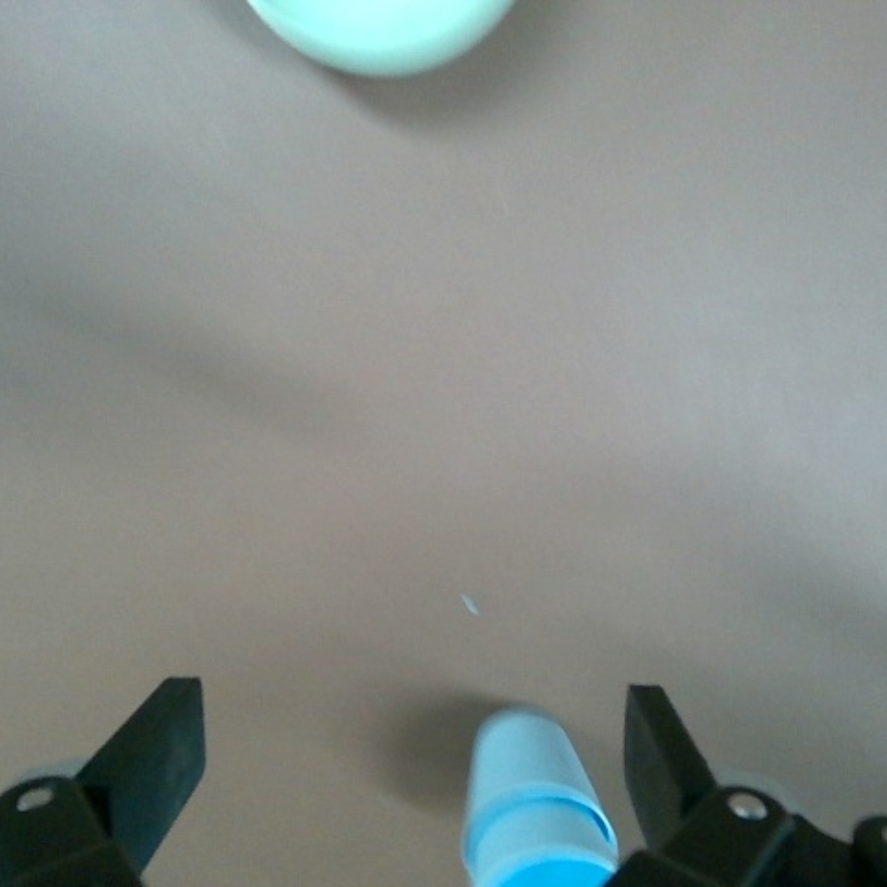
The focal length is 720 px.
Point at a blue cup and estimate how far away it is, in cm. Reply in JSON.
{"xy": [538, 830], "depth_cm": 33.2}
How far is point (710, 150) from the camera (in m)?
0.356
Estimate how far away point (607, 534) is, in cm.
40.5
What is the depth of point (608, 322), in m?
0.376
